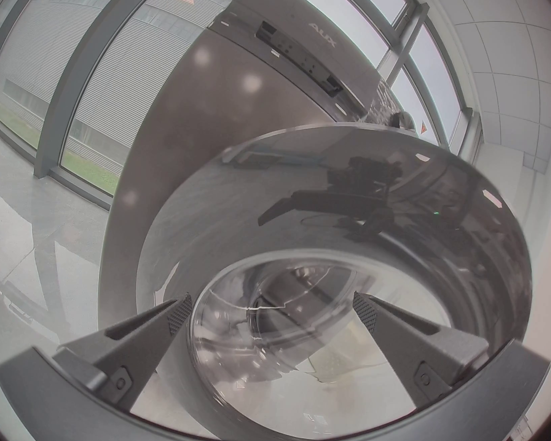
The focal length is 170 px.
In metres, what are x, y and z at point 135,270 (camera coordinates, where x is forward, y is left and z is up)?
(0.198, 0.195, -0.073)

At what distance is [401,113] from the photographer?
0.682 ft

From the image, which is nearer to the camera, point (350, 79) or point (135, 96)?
point (350, 79)

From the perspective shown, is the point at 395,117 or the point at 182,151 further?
the point at 395,117

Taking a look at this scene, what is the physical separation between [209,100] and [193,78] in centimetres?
3.0

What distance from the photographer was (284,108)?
17.1 cm

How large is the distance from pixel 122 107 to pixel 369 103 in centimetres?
105.6

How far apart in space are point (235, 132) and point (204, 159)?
0.148 ft

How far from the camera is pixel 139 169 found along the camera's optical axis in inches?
6.10

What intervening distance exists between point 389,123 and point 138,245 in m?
0.39

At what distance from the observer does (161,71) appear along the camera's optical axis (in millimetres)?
564

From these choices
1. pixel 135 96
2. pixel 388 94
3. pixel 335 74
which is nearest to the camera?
pixel 335 74

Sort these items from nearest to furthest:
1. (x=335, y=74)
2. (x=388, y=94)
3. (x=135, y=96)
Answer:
(x=335, y=74) < (x=388, y=94) < (x=135, y=96)

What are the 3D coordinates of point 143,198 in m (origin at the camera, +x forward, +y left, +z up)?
(0.168, 0.153, 0.024)

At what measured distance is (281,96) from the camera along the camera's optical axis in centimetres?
16.3

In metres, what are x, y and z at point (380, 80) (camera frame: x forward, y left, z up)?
(0.184, -0.157, 0.202)

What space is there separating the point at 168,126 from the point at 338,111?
0.652ft

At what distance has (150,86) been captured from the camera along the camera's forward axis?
0.58 m

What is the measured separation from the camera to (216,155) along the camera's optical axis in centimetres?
17.5

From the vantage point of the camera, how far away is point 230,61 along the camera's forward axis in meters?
0.13

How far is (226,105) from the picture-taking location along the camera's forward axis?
15.4 centimetres

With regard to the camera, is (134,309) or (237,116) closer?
(237,116)

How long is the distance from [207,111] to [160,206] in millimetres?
121
